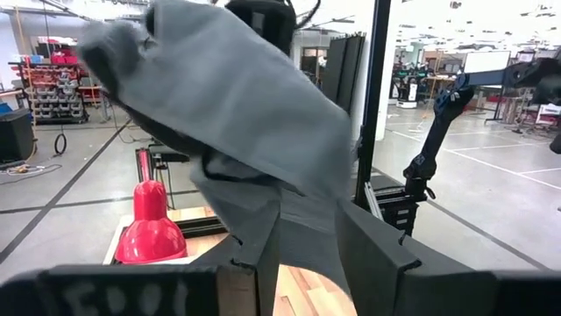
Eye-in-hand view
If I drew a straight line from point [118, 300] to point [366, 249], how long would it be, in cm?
5.9
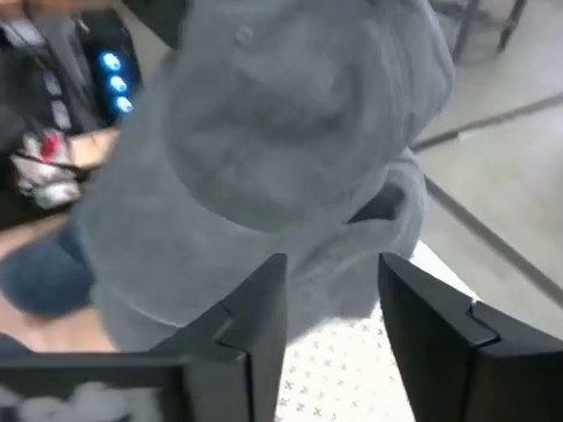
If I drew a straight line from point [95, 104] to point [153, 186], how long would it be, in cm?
214.1
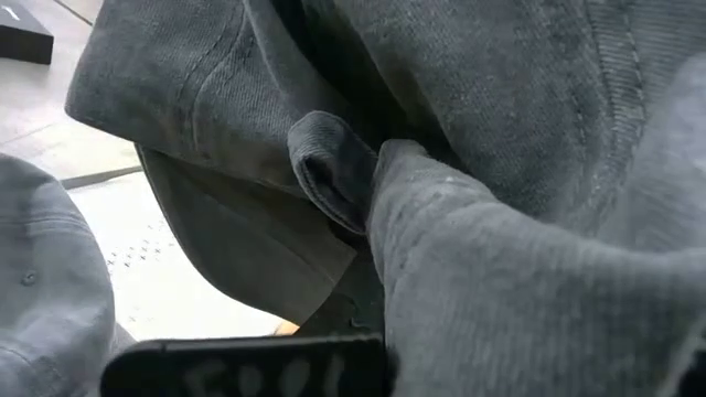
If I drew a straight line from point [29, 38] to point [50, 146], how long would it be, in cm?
99.3
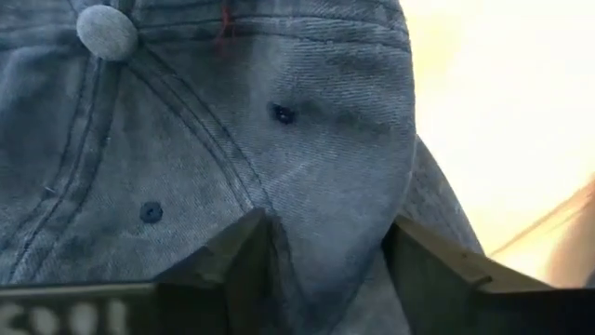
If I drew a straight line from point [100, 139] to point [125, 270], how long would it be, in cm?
4.6
